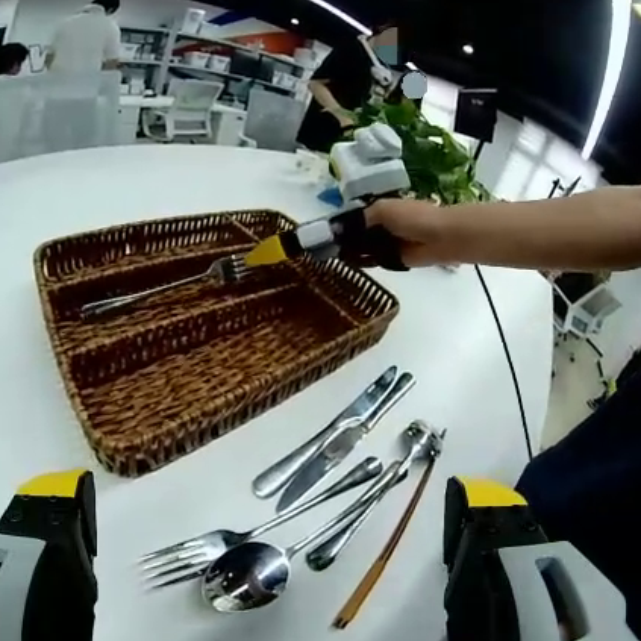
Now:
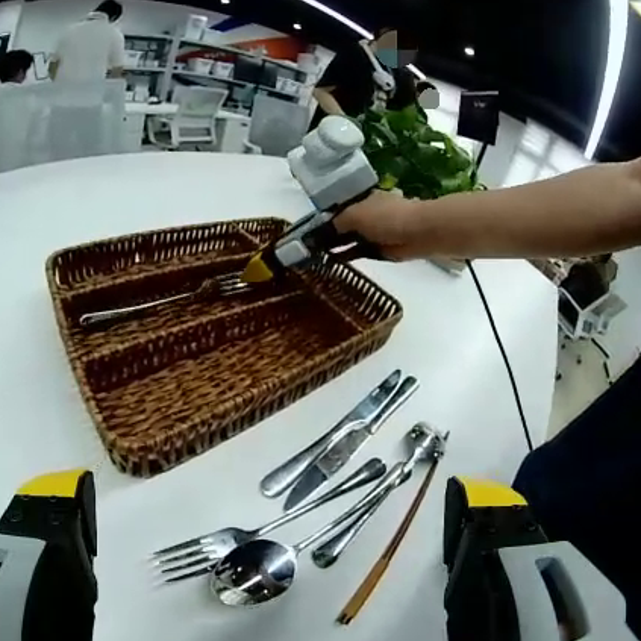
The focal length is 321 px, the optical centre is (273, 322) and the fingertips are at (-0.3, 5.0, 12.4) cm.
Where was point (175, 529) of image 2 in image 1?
[164, 532]
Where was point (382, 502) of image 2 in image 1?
[378, 502]
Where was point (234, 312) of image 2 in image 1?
[226, 305]
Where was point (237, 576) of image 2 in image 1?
[228, 582]
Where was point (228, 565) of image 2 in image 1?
[218, 572]
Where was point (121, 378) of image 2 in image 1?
[109, 373]
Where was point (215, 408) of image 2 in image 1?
[206, 405]
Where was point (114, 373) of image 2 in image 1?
[101, 368]
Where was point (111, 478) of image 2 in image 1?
[99, 477]
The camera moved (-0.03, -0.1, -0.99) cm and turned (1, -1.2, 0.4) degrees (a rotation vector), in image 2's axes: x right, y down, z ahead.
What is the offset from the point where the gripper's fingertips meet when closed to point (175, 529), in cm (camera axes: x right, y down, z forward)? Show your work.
Match in image 1: (164, 532)
Lens distortion: significant, but it mostly cancels in the depth
With the camera's turn undone = (164, 532) rotated by (-1, 1.2, -0.4) degrees = (172, 539)
Shift in y = 539 - 529 = 10 px
Pixels from centre = 539 - 322 = 217 px
Depth = (focal length · move down - pixels from centre · move ahead) / shift = (321 · (-0.1) - 217 · (-0.99)) / 10 = (-32.1 - (-214.83)) / 10 = 182.73 / 10 = 18.3 cm
Right of the camera ≈ -6.9 cm
Down from the camera ≈ 14.6 cm
Offset = (right, down, depth) - fingertips = (-6.9, 14.6, 18.3) - (-0.3, 5.0, 12.4) = (-6.6, 9.6, 5.9) cm
Would closing now pinch that exact spot? no
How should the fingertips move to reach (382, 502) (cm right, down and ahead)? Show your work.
Match in image 1: (378, 502)
Lens distortion: too large to triangulate
Depth by eye ≈ 22.6 cm
Right of the camera ≈ 9.1 cm
Down from the camera ≈ 15.1 cm
Offset = (right, down, depth) - fingertips = (9.1, 15.1, 22.6) - (-0.3, 5.0, 12.4) = (9.4, 10.1, 10.2) cm
Would closing now pinch that exact spot? no
